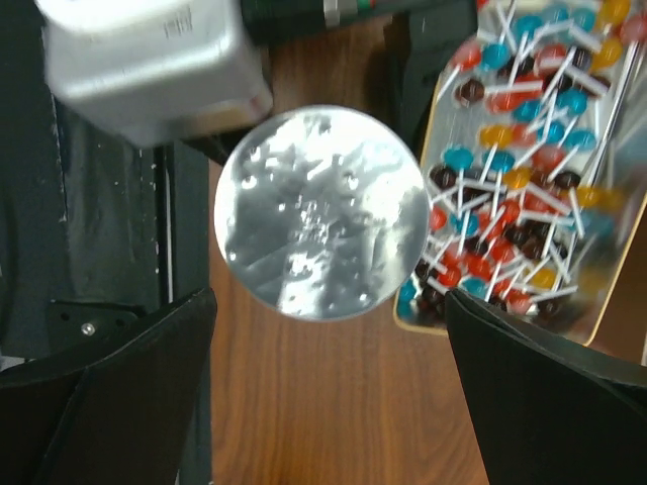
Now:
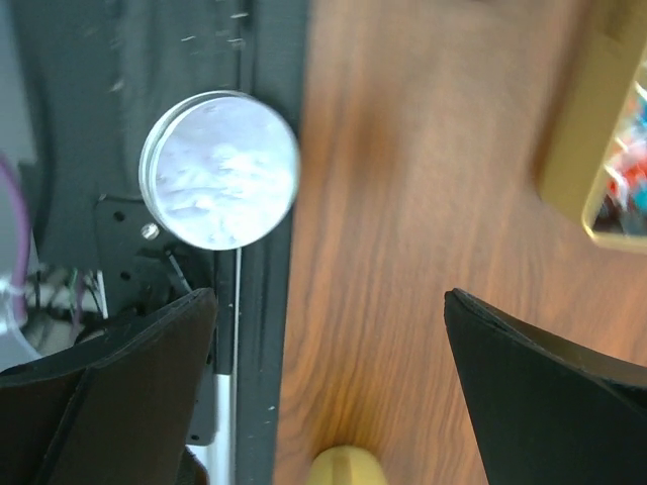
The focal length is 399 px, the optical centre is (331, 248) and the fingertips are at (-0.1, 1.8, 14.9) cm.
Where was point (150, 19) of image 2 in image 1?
[88, 171]
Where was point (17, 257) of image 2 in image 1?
out of view
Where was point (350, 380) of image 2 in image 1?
[273, 456]
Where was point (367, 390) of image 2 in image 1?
[289, 466]
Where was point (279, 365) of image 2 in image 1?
[209, 443]
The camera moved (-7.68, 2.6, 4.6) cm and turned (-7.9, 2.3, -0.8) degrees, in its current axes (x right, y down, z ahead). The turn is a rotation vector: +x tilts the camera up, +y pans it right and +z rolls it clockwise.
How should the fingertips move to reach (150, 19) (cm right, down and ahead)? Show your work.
Match in image 1: (88, 171)
Lens distortion: small
Corrected for the turn = (88, 171) rotated by (7.9, -2.3, 0.8) degrees = (57, 105)
Parallax in x = 57 - 150 = -93 px
Pixels from centre = 57 - 331 = -274 px
Depth = (focal length × move right - pixels from centre × move ahead) / parallax = (399 × (-7.68) - (-274) × 4.6) / (-93) = (-3064.32 - (-1260.4)) / (-93) = -1803.92 / (-93) = 19.4 cm
Right of the camera ≈ -9.0 cm
Down from the camera ≈ -11.3 cm
From the fingertips = (right, down, depth) - fingertips = (-9.0, -11.3, 19.4) - (-0.1, 1.8, 14.9) = (-8.9, -13.1, 4.5) cm
Would closing now pinch that exact spot? no
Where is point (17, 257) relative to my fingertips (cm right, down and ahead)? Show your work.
Match in image 1: out of view, so can't triangulate
Depth by eye ≈ 23.5 cm
Right of the camera ≈ -18.8 cm
Down from the camera ≈ 0.5 cm
From the fingertips = (right, down, depth) - fingertips = (-18.8, 0.5, 23.5) - (-0.1, 1.8, 14.9) = (-18.7, -1.3, 8.6) cm
Would closing now pinch that exact spot? no
